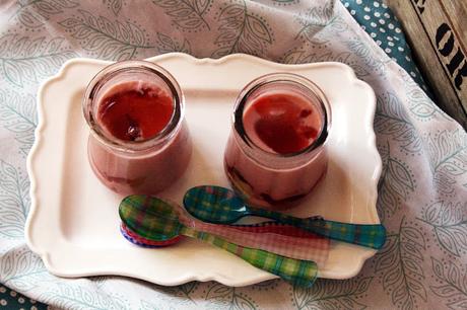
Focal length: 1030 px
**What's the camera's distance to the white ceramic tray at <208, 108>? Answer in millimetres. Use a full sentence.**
The white ceramic tray at <208, 108> has a depth from the camera of 754 millimeters.

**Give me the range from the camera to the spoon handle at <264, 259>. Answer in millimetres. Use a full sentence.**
Along the camera's viewing axis, the spoon handle at <264, 259> is 692 millimeters out.

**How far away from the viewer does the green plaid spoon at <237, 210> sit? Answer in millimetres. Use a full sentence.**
The green plaid spoon at <237, 210> appears at a camera distance of 708 millimeters.

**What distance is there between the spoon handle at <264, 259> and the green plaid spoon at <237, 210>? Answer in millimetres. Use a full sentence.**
The estimated distance from the green plaid spoon at <237, 210> to the spoon handle at <264, 259> is 41 millimeters.

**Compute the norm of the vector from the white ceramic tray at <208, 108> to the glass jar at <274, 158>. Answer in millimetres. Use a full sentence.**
A string stretched from the white ceramic tray at <208, 108> to the glass jar at <274, 158> would measure 106 millimeters.

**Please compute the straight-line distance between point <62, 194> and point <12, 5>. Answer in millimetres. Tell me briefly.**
The Euclidean distance from point <62, 194> to point <12, 5> measures 162 millimeters.

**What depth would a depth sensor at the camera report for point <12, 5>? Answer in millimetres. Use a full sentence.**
The estimated depth of point <12, 5> from the camera is 782 millimeters.

